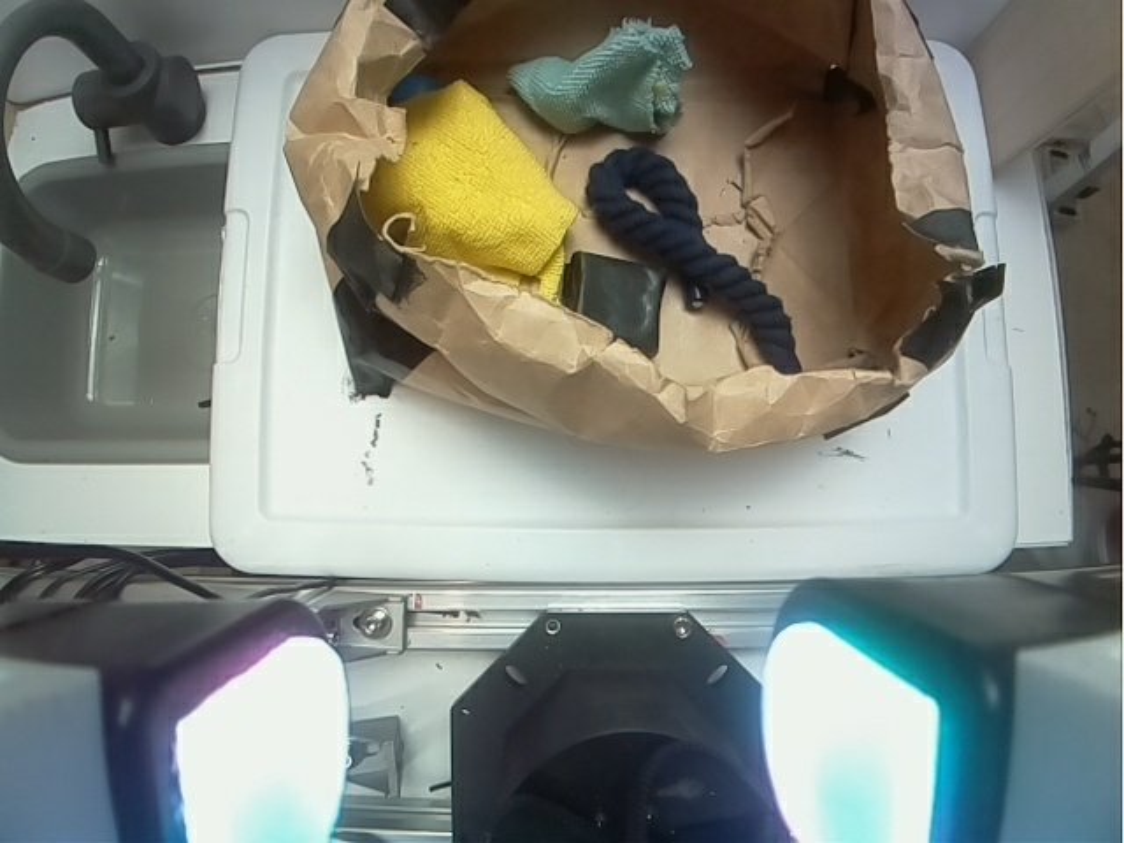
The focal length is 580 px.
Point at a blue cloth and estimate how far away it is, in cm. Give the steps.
Position in the image: (606, 85)
Opposite edges: (508, 76), (684, 76)
Span in the image = 684 − 508 = 176 px
Physical span ≈ 8.7 cm
Depth = focal length × physical span / span in the image = 580 × 8.7 / 176 = 28.7 cm
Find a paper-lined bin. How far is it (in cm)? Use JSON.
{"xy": [529, 360], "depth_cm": 18.4}
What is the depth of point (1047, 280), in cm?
29.0
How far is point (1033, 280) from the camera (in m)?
0.290
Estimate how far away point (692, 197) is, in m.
0.285
